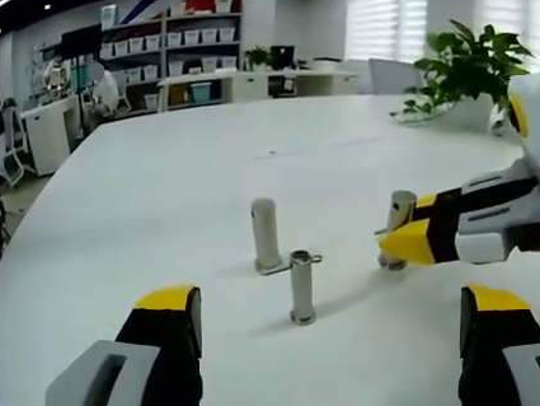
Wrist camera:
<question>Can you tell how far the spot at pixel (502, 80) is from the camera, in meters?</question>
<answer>0.525 m</answer>
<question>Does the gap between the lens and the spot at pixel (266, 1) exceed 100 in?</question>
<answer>yes</answer>
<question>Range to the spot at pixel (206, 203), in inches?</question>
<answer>13.8 in</answer>
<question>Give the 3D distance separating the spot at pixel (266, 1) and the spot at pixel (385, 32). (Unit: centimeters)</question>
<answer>273.6 cm</answer>
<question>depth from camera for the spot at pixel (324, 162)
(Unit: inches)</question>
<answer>17.9 in</answer>
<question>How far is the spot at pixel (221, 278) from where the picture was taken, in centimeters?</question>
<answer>23.5 cm</answer>
